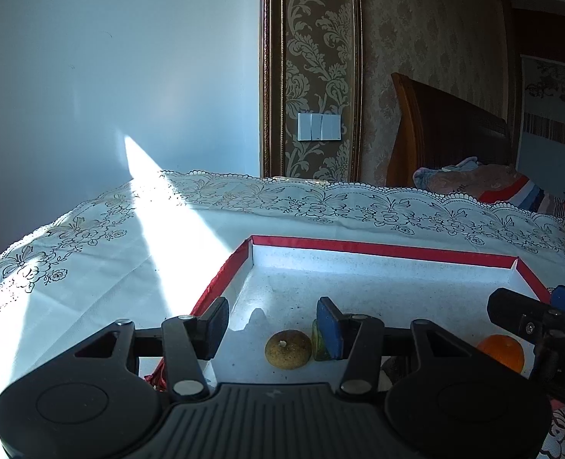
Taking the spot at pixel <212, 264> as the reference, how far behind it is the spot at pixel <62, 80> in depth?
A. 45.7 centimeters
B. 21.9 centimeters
B.

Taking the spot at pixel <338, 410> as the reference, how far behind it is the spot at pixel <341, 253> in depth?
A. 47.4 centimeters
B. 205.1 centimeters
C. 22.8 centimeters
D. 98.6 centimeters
C.

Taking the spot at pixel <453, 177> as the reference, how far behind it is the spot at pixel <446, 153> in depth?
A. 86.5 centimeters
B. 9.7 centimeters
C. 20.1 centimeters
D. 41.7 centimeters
C.

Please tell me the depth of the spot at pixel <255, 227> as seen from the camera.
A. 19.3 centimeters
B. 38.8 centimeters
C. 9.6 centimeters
B.

